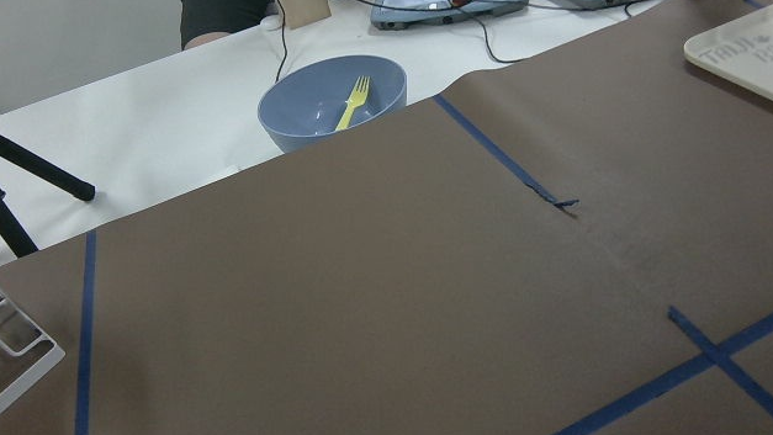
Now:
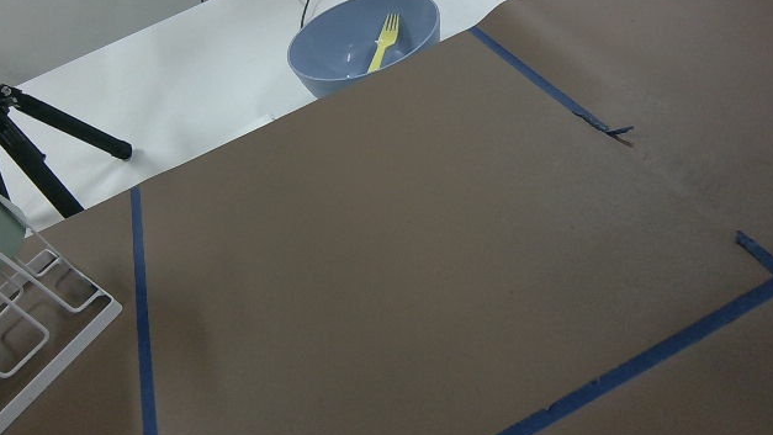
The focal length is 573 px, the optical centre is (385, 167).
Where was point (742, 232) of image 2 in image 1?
[674, 307]
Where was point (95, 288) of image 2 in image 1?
[39, 333]
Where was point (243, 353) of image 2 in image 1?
[183, 406]
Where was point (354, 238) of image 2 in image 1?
[305, 294]
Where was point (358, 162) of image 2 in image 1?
[316, 218]
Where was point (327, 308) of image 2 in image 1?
[272, 364]
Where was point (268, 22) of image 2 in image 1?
[244, 75]
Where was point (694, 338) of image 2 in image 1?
[624, 410]
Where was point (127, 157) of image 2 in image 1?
[89, 198]
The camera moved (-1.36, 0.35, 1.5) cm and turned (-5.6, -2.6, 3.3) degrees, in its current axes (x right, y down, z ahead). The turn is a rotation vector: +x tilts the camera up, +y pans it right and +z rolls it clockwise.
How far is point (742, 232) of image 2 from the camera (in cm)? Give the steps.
In image 1: (674, 307)
Lens distortion: small
Corrected for the turn = (674, 307) rotated by (5.6, 2.6, -3.3) degrees = (708, 234)
Disparity in x = 708 - 742 = -34 px
Pixels from centre = 708 - 385 = 323 px
Depth = (focal length * move right - pixels from centre * move ahead) / disparity = (573 * (-1.36) - 323 * 1.5) / (-34) = (-779.28 - 484.5) / (-34) = -1263.78 / (-34) = 37.2 cm
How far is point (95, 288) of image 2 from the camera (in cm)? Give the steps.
In image 1: (39, 333)
Lens distortion: small
Corrected for the turn = (39, 333) rotated by (5.6, 2.6, -3.3) degrees = (89, 288)
Disparity in x = 89 - 95 = -6 px, too small to triangulate
Depth by eye: about 48.8 cm
